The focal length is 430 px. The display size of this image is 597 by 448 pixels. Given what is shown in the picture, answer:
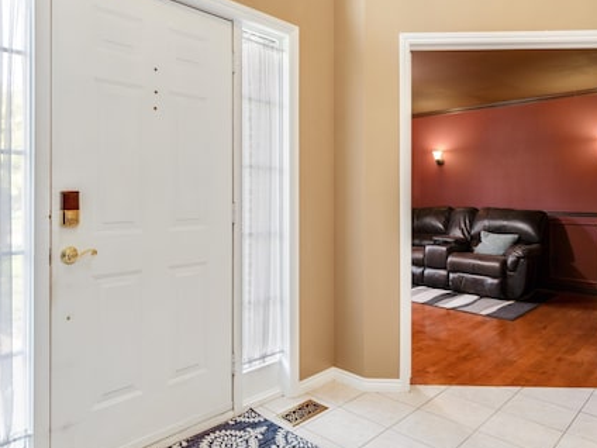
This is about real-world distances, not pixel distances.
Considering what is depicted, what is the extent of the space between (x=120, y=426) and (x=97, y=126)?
135 centimetres

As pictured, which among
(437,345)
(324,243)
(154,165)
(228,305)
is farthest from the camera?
(437,345)

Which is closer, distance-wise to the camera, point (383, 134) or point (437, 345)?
point (383, 134)

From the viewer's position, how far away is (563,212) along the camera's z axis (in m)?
5.88

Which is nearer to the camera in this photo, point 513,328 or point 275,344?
point 275,344

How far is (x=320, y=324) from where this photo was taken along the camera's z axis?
2.91 m

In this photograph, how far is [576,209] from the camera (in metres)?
5.79

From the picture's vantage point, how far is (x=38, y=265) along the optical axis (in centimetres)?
168

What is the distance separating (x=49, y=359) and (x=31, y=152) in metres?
0.83

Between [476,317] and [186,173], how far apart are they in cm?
357

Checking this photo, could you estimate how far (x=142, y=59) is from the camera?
194 cm

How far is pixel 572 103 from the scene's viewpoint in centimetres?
575

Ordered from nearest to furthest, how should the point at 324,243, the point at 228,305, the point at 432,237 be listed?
the point at 228,305 < the point at 324,243 < the point at 432,237

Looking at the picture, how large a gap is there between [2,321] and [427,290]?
16.1 ft

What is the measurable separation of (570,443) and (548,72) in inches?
160

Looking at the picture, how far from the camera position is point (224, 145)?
7.62ft

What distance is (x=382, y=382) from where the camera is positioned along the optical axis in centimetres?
284

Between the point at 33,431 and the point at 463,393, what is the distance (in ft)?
7.80

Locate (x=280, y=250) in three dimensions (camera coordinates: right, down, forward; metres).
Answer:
(-0.12, 0.16, 2.71)

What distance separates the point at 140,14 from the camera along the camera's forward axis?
6.30 feet

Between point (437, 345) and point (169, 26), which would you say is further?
point (437, 345)

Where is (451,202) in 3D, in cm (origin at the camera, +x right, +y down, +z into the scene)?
(242, -37, 702)

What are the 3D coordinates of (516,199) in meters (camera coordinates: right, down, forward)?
(3.08, -0.37, 6.32)
